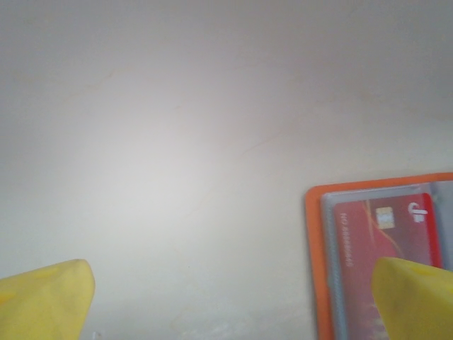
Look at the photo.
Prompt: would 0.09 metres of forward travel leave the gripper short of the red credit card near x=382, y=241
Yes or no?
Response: No

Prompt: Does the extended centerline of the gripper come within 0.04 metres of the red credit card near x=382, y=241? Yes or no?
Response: No

